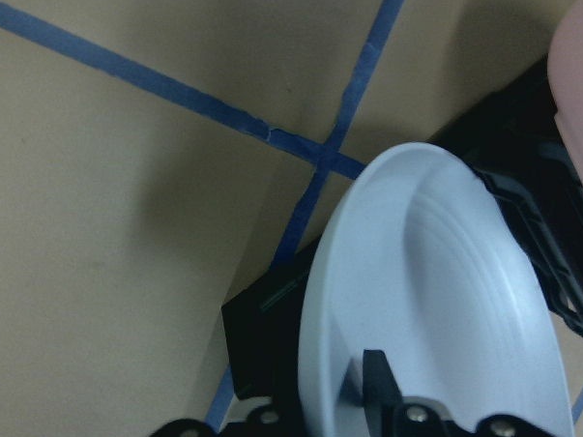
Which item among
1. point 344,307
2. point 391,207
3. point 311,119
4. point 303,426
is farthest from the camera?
point 311,119

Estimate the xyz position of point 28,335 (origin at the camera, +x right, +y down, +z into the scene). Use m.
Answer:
(-0.125, 0.055, 0.214)

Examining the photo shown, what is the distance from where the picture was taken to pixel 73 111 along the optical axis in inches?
7.72

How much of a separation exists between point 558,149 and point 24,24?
21.7 centimetres

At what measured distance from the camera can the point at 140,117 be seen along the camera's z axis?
0.202 m

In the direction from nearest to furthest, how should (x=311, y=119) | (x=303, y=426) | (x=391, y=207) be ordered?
1. (x=303, y=426)
2. (x=391, y=207)
3. (x=311, y=119)

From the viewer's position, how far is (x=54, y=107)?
0.194 m

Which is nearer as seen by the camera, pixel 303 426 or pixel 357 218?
pixel 303 426

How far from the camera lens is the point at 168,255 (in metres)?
0.220

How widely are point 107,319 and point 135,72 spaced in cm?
11.8

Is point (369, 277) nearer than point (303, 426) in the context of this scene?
No

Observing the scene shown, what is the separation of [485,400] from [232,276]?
141mm

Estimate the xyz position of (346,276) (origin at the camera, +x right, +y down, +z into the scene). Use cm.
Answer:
(2.1, 2.2, 17.0)

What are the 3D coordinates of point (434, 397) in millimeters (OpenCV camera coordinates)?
(67, 84, 210)

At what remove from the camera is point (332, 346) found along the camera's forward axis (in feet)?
0.498

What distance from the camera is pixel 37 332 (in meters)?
0.215

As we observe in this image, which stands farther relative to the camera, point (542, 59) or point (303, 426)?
point (542, 59)

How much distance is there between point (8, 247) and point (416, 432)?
189mm

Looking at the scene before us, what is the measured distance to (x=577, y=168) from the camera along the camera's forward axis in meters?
0.152

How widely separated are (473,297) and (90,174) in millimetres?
194

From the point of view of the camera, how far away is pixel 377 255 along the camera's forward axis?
0.186 metres

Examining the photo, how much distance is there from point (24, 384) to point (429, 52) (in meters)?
0.258

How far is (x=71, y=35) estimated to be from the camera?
189mm
